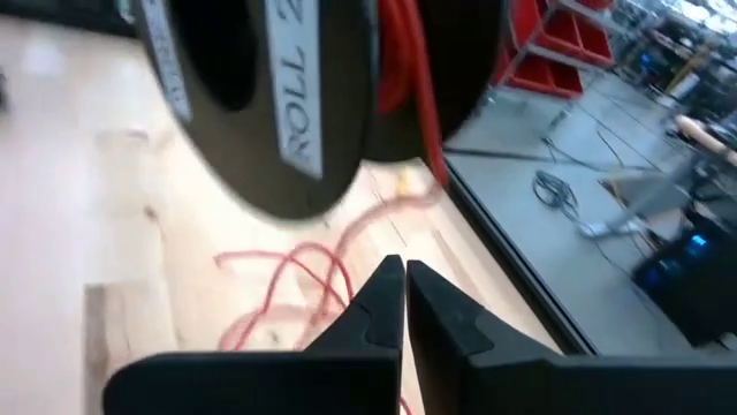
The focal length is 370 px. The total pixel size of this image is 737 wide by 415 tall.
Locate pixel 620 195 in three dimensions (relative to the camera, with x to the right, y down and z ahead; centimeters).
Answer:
(197.1, -11.5, 291.0)

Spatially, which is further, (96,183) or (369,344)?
(96,183)

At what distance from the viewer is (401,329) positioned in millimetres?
67

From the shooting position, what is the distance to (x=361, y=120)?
0.049 m

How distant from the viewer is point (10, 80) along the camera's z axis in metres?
0.313

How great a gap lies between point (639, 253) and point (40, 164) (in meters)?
2.922

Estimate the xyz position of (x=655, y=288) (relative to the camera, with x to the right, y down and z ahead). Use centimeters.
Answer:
(156.1, 42.9, 201.4)

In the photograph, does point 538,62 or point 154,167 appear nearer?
point 154,167

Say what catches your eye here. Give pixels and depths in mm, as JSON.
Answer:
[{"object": "spool", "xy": [276, 93], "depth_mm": 55}]

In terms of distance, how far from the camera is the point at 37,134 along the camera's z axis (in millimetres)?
286

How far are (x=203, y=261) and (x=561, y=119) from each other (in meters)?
4.064

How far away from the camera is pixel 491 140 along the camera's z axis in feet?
8.859

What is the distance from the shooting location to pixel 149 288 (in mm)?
239

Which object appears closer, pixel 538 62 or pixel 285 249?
pixel 285 249

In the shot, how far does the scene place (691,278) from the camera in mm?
1872

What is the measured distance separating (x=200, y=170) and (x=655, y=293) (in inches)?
96.35

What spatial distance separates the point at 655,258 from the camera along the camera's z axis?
6.726 feet

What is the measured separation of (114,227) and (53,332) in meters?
0.079
